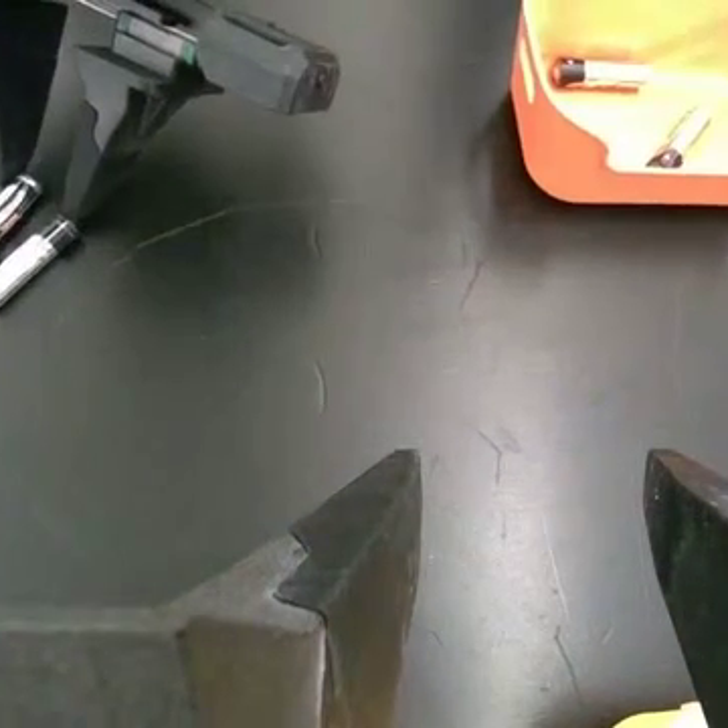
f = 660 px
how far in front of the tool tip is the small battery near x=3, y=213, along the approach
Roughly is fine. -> 0.16 metres
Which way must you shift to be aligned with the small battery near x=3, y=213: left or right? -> left
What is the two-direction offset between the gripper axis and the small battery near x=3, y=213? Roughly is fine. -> 0.19 metres to the left and 0.02 metres up
